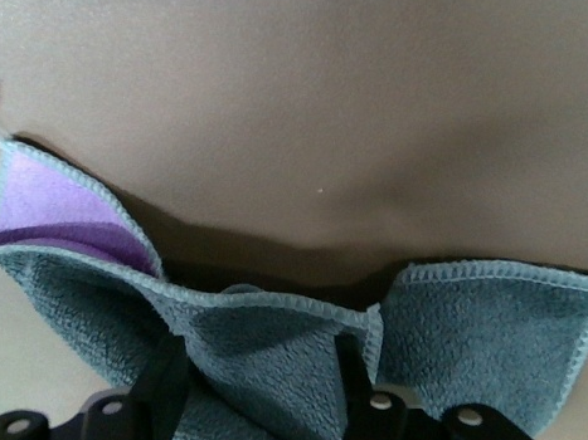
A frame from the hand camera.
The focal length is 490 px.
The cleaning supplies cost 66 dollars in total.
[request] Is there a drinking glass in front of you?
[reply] No, there isn't.
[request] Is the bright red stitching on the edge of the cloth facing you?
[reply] The stitching along the cloth's edge is blue-grey, not bright red.
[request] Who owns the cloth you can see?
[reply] Can't tell from the photo.
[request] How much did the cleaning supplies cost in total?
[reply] 66 dollars
